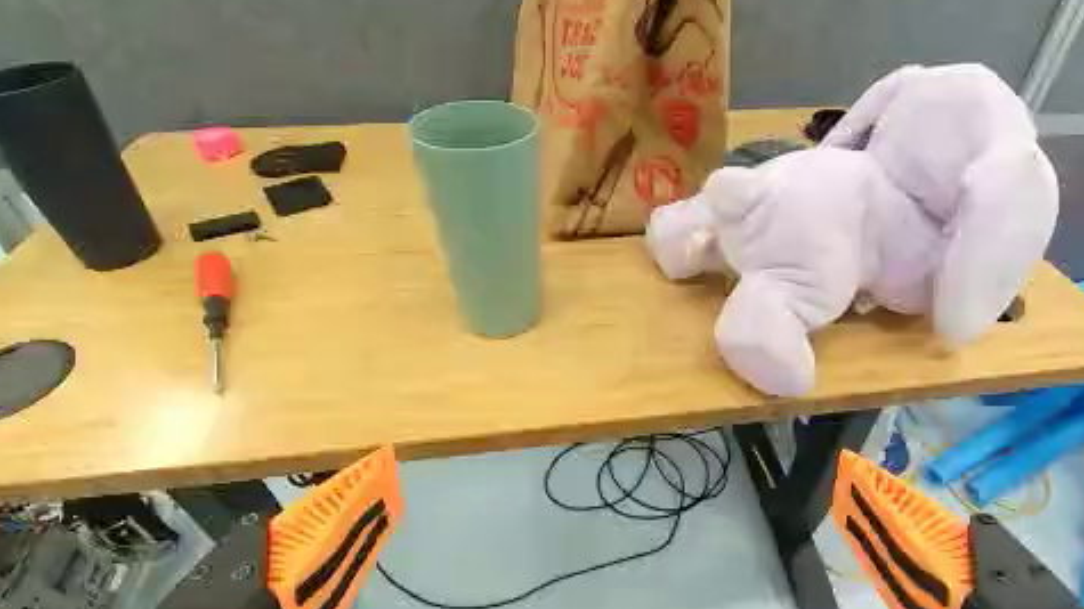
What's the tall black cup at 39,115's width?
8.5 cm
